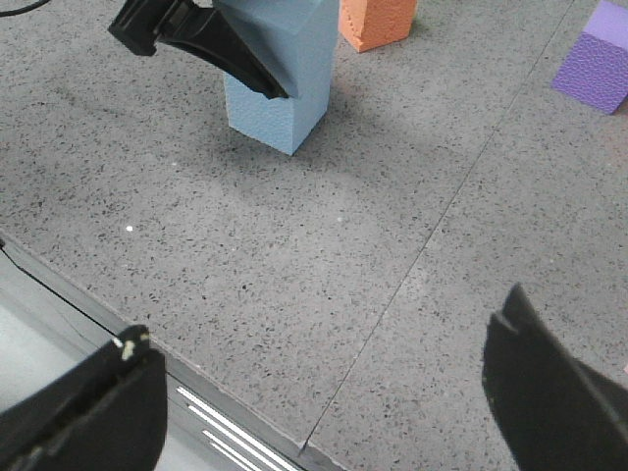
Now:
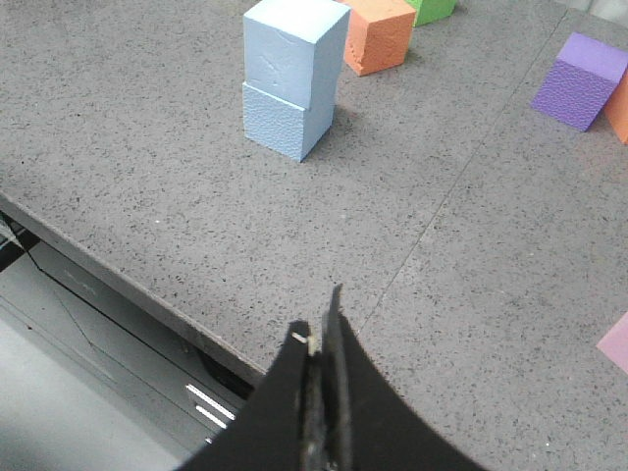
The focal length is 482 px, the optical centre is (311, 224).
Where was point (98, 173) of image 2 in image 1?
[63, 172]
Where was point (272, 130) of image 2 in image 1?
[259, 120]
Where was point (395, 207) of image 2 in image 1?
[398, 207]
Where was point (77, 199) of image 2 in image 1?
[38, 204]
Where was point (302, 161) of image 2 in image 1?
[294, 154]
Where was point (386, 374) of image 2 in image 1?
[386, 407]
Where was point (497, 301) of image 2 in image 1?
hidden
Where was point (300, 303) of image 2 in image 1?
[290, 324]
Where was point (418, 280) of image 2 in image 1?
[424, 293]
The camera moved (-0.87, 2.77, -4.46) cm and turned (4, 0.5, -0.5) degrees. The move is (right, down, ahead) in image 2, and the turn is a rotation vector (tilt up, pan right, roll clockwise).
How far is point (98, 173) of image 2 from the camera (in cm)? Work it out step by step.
Match in image 1: (63, 172)
Lens distortion: small
Corrected for the turn = (63, 172) rotated by (-4, -0.5, 0.5) degrees = (59, 204)
Shift in x = 59 - 98 = -39 px
Pixels from centre = 59 - 311 = -252 px
Depth = (focal length * move right - pixels from centre * move ahead) / shift = (482 * (-0.87) - (-252) * (-4.46)) / (-39) = (-419.34 - 1123.92) / (-39) = -1543.26 / (-39) = 39.6 cm
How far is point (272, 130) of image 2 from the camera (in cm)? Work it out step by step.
Match in image 1: (259, 120)
Lens distortion: small
Corrected for the turn = (259, 120) rotated by (-4, -0.5, 0.5) degrees = (256, 154)
Shift in y = 154 - 130 = 24 px
Pixels from centre = 154 - 224 = -70 px
Depth = (focal length * move down - pixels from centre * move ahead) / shift = (482 * 2.77 - (-70) * (-4.46)) / 24 = (1335.14 - 312.2) / 24 = 1022.94 / 24 = 42.6 cm
